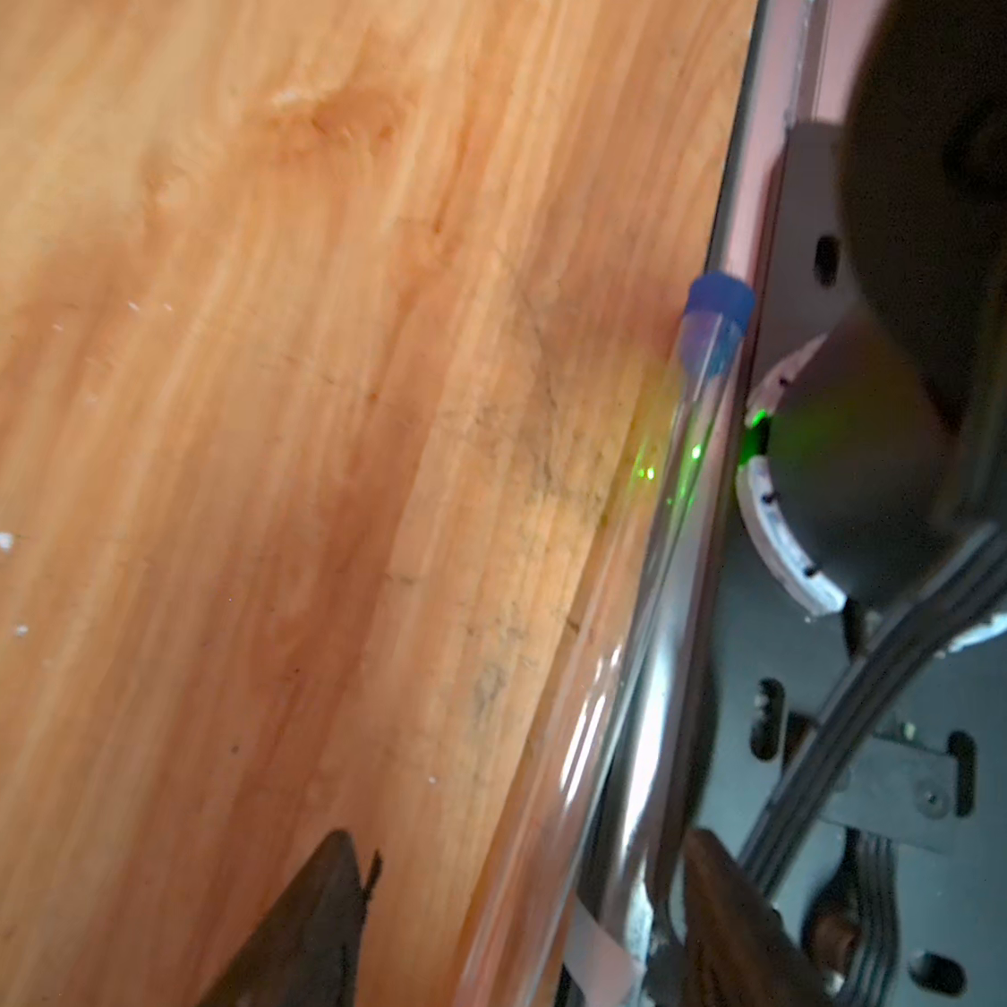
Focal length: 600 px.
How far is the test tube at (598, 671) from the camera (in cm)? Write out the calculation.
Actual size ≈ 1.6 cm
Edge pixels: (564, 661), (634, 683)
Size in the image = sqrt((634 - 564)^2 + (683 - 661)^2) = 73 px
Depth = focal length * actual size / size in the image = 600 * 1.6 / 73 = 13.2 cm
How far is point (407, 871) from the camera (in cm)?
12.3
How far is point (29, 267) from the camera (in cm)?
16.2
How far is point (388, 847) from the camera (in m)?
0.125
